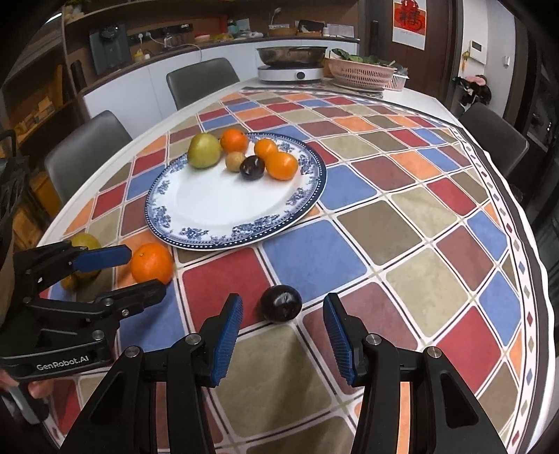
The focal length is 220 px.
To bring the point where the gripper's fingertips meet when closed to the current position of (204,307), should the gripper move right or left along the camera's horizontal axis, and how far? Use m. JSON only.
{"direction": "left", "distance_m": 0.061}

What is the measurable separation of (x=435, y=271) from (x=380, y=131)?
11.34 inches

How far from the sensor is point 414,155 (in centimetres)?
27.9

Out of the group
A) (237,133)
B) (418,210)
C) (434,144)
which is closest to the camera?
(418,210)

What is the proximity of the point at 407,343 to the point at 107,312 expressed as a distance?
0.195 meters

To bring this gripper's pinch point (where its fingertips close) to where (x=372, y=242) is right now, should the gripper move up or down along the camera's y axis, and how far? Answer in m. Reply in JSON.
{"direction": "up", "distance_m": 0.035}

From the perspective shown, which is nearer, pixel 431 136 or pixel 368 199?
pixel 368 199

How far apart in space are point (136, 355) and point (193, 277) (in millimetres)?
111

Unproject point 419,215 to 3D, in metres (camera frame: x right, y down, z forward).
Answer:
(0.148, -0.027, 0.200)

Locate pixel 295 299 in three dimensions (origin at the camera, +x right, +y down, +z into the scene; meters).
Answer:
(0.008, 0.037, 0.133)

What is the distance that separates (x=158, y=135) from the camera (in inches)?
15.36

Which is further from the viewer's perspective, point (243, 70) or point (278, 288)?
point (243, 70)

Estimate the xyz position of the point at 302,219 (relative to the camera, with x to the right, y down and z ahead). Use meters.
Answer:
(0.018, -0.020, 0.201)

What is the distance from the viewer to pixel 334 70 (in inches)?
20.25

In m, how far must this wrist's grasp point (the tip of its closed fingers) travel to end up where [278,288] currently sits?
0.011

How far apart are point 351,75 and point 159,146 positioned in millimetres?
566

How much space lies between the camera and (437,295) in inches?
5.67

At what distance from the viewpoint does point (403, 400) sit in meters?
0.100

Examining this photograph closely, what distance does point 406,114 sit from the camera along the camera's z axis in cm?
42.1

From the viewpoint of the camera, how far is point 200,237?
18.0 centimetres

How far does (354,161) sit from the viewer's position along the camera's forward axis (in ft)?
0.858

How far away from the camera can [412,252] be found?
0.565 feet

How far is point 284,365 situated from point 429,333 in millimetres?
112

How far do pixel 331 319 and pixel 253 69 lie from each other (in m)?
2.035

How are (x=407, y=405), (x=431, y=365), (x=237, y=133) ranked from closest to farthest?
(x=431, y=365), (x=407, y=405), (x=237, y=133)

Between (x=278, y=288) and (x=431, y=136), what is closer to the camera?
(x=278, y=288)

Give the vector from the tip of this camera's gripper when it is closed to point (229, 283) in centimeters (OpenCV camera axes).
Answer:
(-4.3, -0.3, 3.6)
